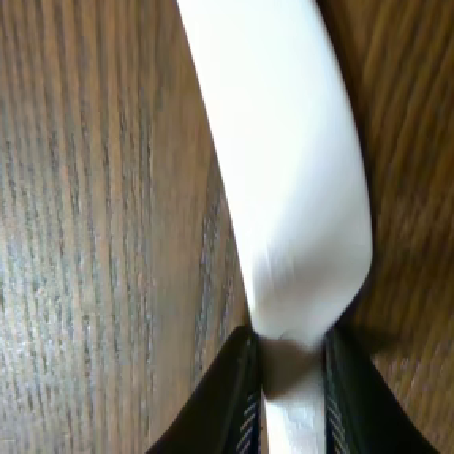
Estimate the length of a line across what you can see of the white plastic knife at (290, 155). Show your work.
True size ~ 2.2 cm
Edges: (222, 171), (357, 141)
Size in the image = sqrt((357 - 222)**2 + (171 - 141)**2) = 138 px
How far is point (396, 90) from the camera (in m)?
0.077
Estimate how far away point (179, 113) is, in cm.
7.9
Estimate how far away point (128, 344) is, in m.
0.098
